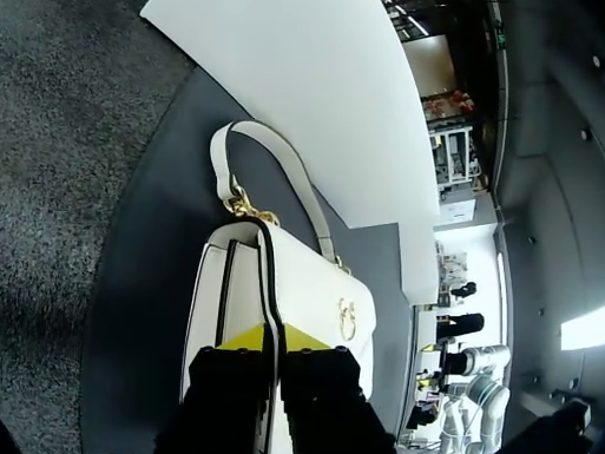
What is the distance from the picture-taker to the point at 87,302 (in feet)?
0.261

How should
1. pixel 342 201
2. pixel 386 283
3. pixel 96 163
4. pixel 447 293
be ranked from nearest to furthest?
pixel 96 163
pixel 342 201
pixel 386 283
pixel 447 293

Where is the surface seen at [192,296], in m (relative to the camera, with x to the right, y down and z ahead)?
(-0.059, 0.038, 0.124)

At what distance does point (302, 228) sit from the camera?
0.266m

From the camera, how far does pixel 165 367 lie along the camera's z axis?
10.7 cm

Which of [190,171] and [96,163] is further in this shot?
[190,171]

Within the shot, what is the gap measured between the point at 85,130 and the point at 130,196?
47mm

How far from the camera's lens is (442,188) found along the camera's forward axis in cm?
402.6

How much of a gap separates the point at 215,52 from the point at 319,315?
0.207 m

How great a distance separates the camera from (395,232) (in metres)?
0.884

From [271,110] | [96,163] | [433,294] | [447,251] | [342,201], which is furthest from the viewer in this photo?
[447,251]

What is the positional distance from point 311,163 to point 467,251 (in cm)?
606.6

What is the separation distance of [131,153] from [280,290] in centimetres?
11.3

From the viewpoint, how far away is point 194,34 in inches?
5.23

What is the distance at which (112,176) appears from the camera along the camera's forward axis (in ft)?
0.332

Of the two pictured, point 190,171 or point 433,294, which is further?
point 433,294

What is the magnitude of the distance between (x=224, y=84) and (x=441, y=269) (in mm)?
6124

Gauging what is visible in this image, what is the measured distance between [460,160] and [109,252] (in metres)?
4.305

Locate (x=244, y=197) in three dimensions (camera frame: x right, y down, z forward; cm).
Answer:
(-4.2, -2.2, 17.7)

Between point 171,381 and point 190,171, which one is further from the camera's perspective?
point 190,171

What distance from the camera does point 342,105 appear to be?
188 mm

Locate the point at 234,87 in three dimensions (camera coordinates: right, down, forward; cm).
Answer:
(-5.4, -11.8, 18.2)

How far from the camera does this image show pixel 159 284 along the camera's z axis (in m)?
0.118
